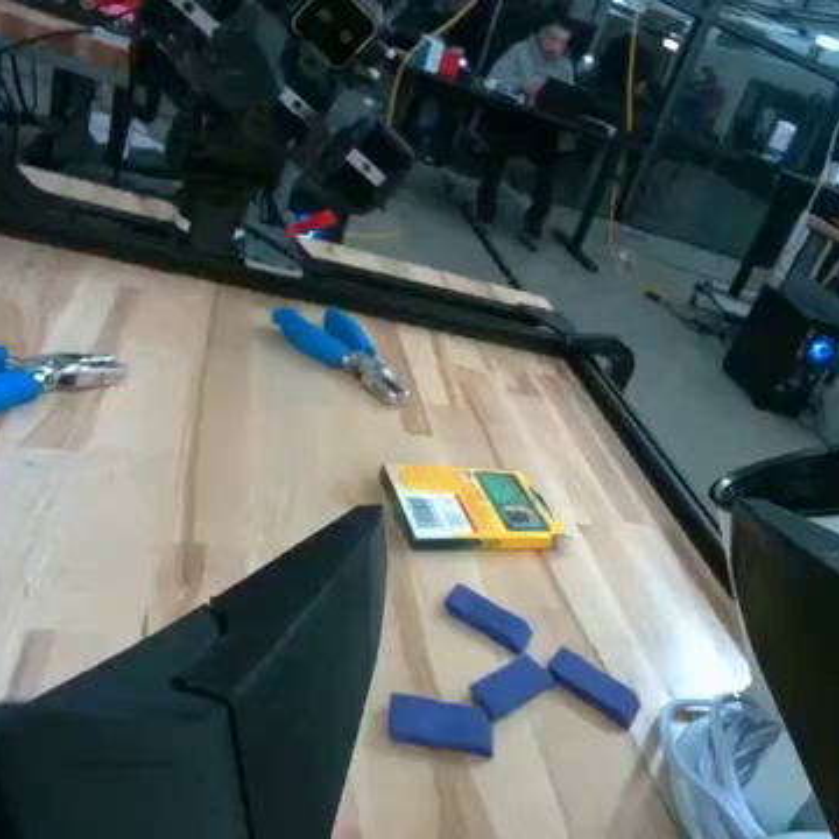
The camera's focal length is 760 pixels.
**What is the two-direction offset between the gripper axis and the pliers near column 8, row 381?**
left: 291mm; down: 76mm

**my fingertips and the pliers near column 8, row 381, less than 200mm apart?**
no

